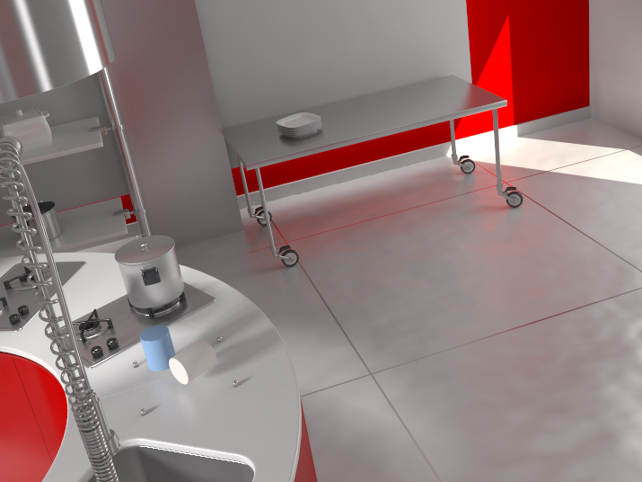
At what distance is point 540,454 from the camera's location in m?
2.96

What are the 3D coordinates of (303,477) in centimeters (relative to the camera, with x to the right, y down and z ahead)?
(-4, 56, 190)

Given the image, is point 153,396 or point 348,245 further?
point 348,245

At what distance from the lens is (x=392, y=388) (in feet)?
11.3

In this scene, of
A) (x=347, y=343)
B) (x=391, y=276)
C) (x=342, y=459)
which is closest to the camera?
(x=342, y=459)

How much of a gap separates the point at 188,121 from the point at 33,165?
92 centimetres

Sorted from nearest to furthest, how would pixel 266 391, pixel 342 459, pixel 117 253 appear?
pixel 266 391 < pixel 117 253 < pixel 342 459

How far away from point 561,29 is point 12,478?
462cm

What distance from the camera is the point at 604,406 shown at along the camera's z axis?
10.3 feet

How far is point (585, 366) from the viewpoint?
3.37 meters

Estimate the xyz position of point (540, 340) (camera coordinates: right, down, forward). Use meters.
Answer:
(0.99, 0.45, 3.58)

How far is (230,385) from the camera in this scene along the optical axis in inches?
84.1

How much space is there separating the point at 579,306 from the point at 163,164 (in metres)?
2.52

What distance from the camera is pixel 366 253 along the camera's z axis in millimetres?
4586

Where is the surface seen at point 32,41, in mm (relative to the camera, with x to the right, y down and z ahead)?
(-746, -515, 2061)

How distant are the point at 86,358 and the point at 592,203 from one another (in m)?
3.34

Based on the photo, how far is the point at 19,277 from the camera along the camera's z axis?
285 centimetres

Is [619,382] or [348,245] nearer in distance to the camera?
[619,382]

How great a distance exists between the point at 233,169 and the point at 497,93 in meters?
1.98

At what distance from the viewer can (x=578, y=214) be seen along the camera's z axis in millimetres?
4614

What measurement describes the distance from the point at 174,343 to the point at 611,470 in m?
1.62

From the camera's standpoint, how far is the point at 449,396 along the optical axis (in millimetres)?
3335

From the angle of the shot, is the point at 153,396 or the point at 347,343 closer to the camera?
the point at 153,396
